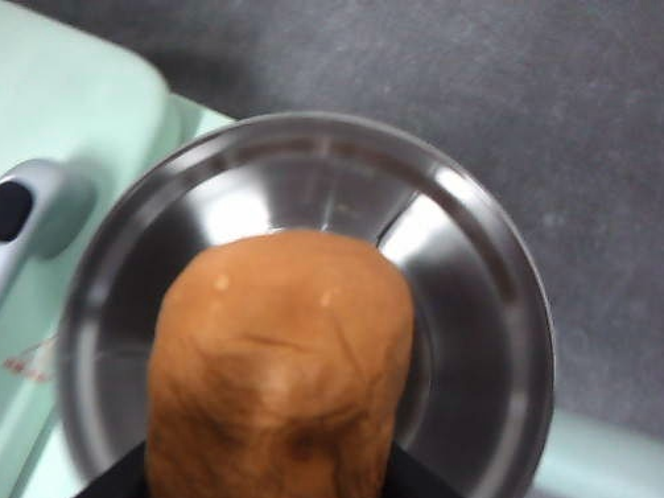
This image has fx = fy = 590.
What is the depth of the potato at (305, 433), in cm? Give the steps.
True size ≈ 4.1 cm
Endpoints: (147, 428), (393, 436)
Apparent size = √((393 - 147)² + (436 - 428)²) = 246 px
Distance = focal length · true size / apparent size = 590 · 4.1 / 246 = 9.8 cm
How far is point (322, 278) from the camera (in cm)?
9.5
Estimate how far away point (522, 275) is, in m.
0.178
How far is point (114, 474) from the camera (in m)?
0.104
